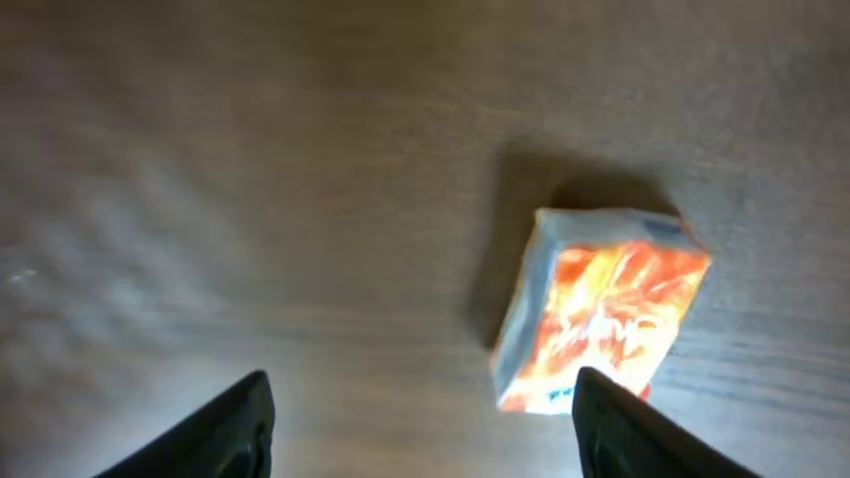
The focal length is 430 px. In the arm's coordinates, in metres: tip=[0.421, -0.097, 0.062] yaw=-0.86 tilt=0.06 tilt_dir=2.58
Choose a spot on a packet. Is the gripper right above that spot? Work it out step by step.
Packet: at (615, 260)
Going straight down, the gripper lands at: (435, 247)
Offset right in the image ≈ 0.053 m
Offset up in the image ≈ 0.011 m (as if seen from straight overhead; perspective puts the point's pixel below the landing spot)
Image right, in the arm's axes = (cos(yaw), sin(yaw)) = (cos(-0.86), sin(-0.86)) = (0.652, -0.758)
Image up, in the arm's axes = (-sin(yaw), cos(yaw)) = (0.758, 0.652)
Move = offset right · image right + offset up · image up = 0.053 · (0.652, -0.758) + 0.011 · (0.758, 0.652) = (0.043, -0.033) m
New position = tip + move = (0.421, -0.097) + (0.043, -0.033) = (0.464, -0.130) m
Length of the move = √(0.043² + (-0.033)²) = 0.054 m
Lined up (within 0.02 m)? 0.054 ≥ 0.02, so no
